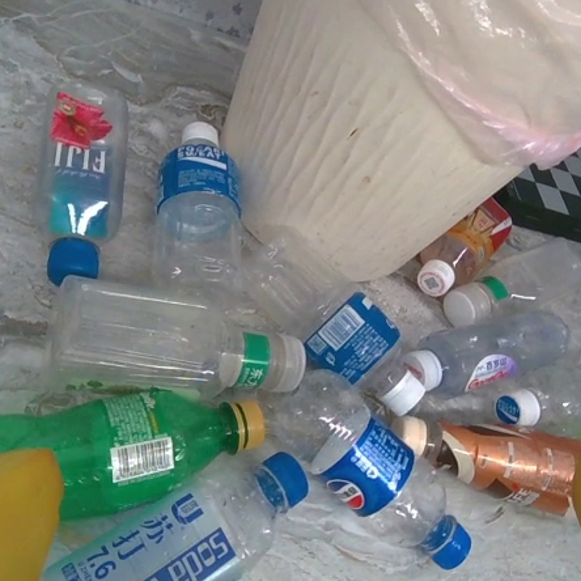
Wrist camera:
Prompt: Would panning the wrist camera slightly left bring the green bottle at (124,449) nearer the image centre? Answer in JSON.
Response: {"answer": "yes"}

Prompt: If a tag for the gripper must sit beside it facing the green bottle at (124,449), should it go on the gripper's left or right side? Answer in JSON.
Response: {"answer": "left"}

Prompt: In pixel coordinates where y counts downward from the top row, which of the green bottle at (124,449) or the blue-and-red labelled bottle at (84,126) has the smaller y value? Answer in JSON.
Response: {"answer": "the blue-and-red labelled bottle"}

